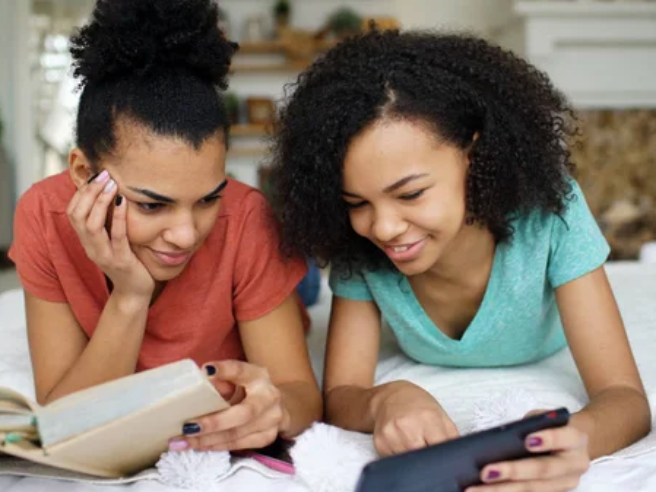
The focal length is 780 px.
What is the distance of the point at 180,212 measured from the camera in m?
1.06

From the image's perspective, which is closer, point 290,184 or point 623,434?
point 623,434

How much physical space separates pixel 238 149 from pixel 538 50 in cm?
246

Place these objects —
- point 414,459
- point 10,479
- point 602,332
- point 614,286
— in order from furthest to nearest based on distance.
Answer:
point 614,286 → point 602,332 → point 10,479 → point 414,459

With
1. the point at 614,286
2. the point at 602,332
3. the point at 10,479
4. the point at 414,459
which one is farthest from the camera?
the point at 614,286

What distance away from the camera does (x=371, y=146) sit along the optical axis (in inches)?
41.9

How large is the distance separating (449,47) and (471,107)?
0.38ft

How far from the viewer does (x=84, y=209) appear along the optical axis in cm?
103

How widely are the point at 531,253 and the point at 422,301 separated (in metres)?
0.21

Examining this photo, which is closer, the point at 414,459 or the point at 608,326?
the point at 414,459

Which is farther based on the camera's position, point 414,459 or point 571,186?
point 571,186

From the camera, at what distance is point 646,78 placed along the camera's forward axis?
5.19 meters

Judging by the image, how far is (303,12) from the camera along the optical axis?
624 cm

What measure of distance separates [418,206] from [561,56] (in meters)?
4.57

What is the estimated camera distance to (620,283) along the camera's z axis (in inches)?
85.6

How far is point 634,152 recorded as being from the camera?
525 cm

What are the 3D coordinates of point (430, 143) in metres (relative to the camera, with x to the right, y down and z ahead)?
(0.14, -0.14, 1.07)

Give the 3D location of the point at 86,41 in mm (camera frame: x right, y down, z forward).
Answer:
(-339, -288, 1101)

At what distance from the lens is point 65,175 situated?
126 cm

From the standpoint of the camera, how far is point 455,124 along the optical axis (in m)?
1.11

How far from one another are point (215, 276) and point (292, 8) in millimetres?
5373

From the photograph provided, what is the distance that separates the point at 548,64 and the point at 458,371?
4267mm

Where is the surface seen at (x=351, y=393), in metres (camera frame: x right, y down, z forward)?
(0.04, 0.22, 1.17)
